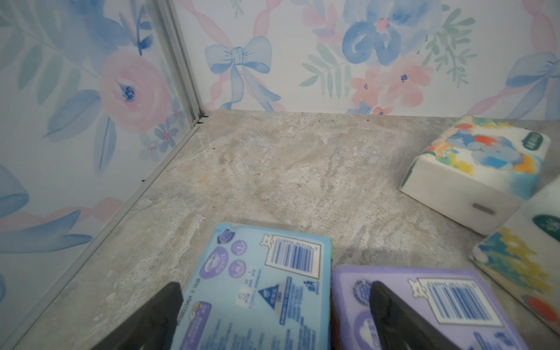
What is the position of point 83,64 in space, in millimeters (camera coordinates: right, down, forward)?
(-259, -143, 263)

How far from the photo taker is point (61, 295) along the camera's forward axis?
188 millimetres

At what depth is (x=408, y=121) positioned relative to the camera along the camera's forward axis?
0.37 m

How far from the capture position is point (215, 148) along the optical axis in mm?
340

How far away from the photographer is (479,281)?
0.12 meters

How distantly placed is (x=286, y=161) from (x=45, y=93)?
30.3cm

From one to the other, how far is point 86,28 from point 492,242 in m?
0.50

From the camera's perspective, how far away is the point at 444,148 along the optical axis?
8.39 inches

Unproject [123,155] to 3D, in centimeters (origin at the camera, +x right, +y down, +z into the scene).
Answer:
(-25.6, -3.7, 32.9)

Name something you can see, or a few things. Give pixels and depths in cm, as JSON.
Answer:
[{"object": "blue pack", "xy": [242, 302], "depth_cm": 11.7}, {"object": "lavender pack", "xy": [448, 290], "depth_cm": 11.8}, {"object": "table", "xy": [302, 169], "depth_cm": 28.9}]

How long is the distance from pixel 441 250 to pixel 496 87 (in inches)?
14.64

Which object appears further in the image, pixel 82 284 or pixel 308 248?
pixel 82 284

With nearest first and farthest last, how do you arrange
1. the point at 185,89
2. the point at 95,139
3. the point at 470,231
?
the point at 470,231, the point at 95,139, the point at 185,89

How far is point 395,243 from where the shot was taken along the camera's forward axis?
20.1 centimetres

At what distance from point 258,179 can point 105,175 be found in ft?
0.78

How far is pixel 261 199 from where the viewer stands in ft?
0.83

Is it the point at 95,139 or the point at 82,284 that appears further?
the point at 95,139

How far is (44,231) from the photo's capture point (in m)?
0.23
